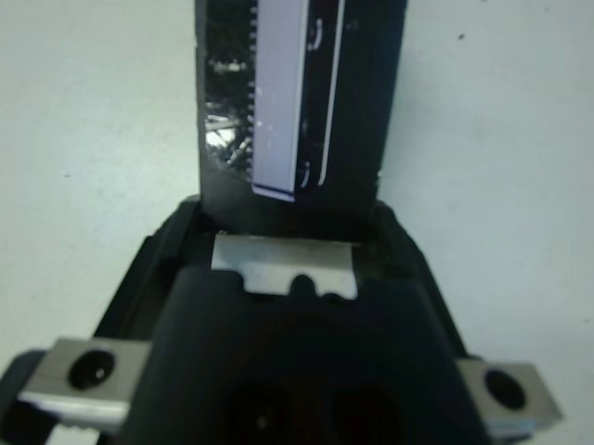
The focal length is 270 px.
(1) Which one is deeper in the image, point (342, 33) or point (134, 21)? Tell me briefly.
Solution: The farther one is point (134, 21).
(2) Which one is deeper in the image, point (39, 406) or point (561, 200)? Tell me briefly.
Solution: The farther one is point (561, 200).
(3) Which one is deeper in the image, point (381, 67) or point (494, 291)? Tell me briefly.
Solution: The farther one is point (494, 291).
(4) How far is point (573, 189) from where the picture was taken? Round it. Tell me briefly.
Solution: Estimated at 13 cm.
